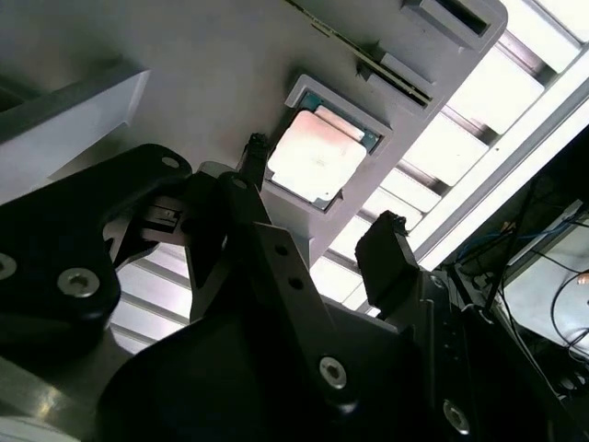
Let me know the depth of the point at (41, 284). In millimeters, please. 59
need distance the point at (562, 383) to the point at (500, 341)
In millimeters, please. 1996
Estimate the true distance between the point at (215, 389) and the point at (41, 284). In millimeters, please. 33
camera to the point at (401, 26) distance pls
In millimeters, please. 173
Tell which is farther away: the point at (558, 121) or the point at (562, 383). point at (562, 383)
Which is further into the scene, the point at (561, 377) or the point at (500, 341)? point at (561, 377)
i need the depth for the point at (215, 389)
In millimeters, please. 59
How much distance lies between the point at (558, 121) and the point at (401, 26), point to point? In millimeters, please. 109
